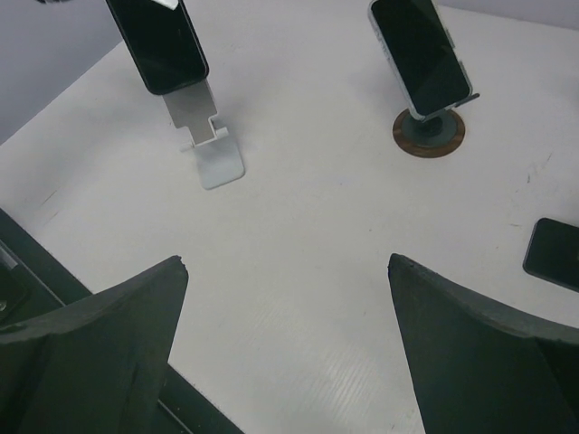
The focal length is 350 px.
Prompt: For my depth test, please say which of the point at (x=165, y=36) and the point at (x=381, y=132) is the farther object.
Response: Comparing how far the point at (x=165, y=36) and the point at (x=381, y=132) are from the camera, the farther is the point at (x=381, y=132).

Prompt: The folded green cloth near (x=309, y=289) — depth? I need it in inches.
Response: I can't answer that: there isn't a folded green cloth in the photo.

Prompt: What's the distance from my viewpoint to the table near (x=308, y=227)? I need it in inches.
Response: Seen from the camera, the table near (x=308, y=227) lies at a depth of 17.7 in.

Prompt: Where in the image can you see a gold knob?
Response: I can't find the gold knob in this picture.

